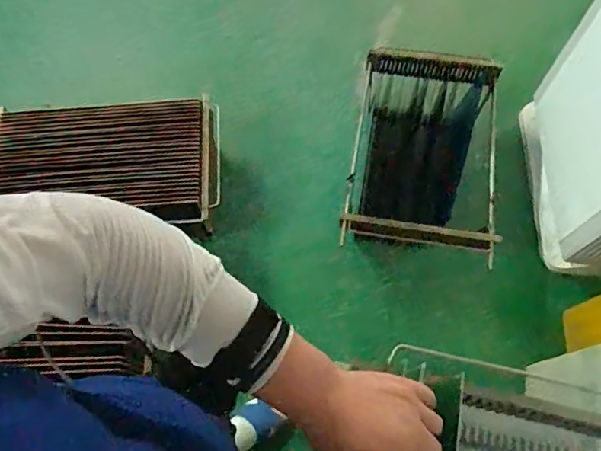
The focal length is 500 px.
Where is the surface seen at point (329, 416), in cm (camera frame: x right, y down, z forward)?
(2.4, 16.0, 42.0)

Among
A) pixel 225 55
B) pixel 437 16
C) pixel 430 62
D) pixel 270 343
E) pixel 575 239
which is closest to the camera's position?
pixel 270 343

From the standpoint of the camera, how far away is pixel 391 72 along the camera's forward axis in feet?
5.18

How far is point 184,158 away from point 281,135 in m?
0.44

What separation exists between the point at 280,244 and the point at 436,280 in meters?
0.50

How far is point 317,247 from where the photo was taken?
1585 mm

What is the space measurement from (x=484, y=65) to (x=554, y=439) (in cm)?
107.2

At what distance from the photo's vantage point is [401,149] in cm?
163.0

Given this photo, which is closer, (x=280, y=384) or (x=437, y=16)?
(x=280, y=384)

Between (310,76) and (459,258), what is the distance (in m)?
0.84

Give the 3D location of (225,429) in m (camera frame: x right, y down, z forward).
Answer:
(-0.068, 0.184, 0.451)

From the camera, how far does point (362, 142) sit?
1608mm

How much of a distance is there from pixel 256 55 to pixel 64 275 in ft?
5.55

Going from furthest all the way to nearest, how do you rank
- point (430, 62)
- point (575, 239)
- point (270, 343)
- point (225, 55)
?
point (225, 55), point (430, 62), point (575, 239), point (270, 343)

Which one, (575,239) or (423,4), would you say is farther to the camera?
(423,4)

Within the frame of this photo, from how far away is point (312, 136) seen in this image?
1.73 m

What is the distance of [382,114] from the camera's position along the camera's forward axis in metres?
1.61

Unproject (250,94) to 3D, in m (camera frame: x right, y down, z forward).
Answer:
(-0.183, -0.475, 1.808)

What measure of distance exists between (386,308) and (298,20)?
118.5 centimetres

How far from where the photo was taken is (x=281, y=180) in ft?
5.52

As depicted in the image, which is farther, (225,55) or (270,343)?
(225,55)

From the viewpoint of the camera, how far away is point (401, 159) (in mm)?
1635

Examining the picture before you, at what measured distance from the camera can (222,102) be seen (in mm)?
1806
